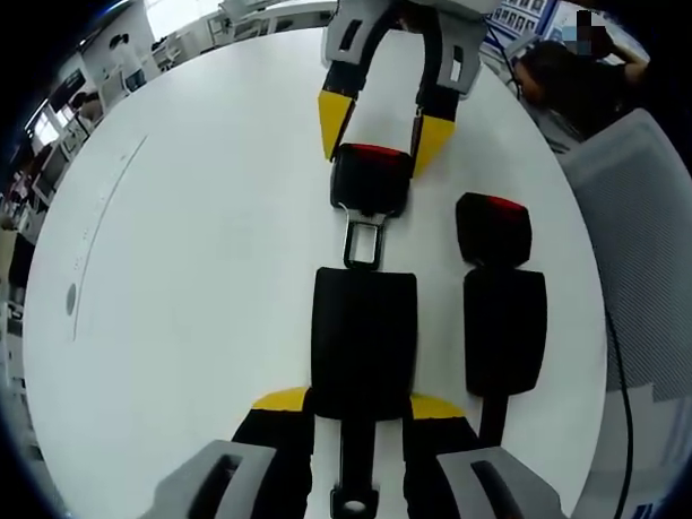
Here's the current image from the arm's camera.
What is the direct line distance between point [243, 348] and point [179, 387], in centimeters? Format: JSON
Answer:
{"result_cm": 6.5}
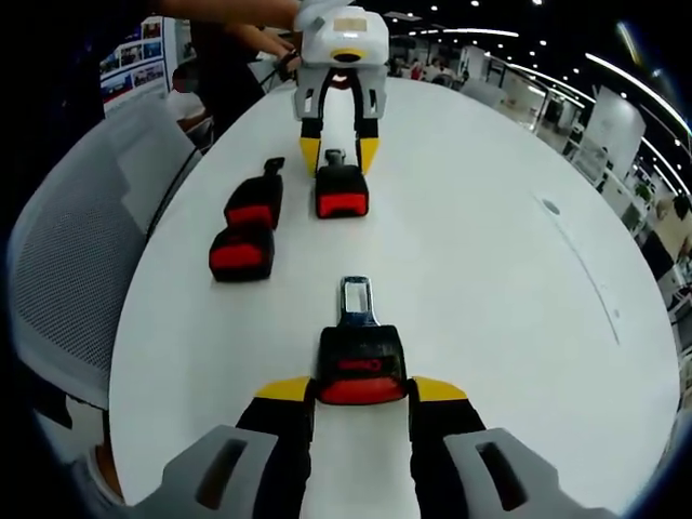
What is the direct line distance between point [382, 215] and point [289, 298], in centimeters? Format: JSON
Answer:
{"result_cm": 12.4}
